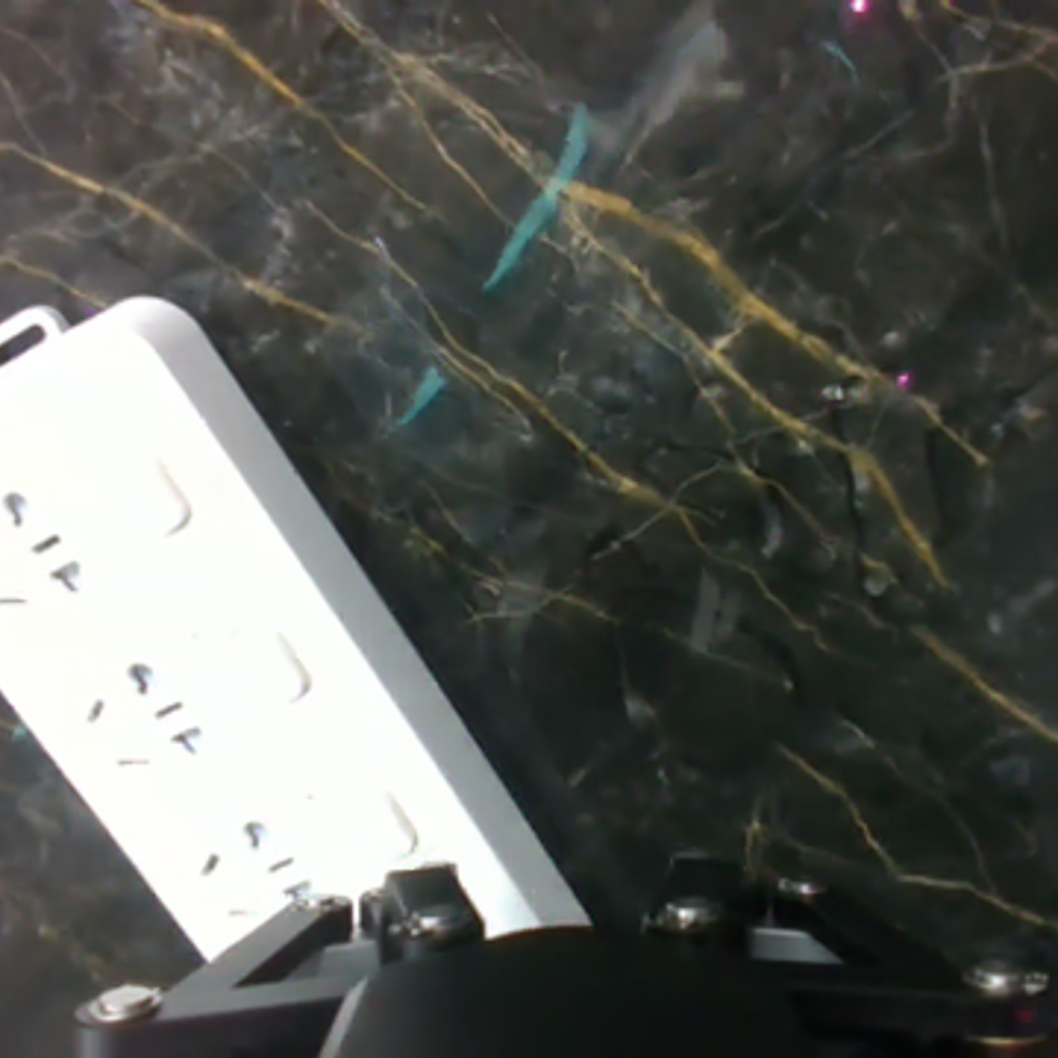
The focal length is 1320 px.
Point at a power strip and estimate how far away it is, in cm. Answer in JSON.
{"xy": [98, 515], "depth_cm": 26.0}
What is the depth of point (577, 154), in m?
0.257
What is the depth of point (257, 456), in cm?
26.3
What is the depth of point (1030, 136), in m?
0.247
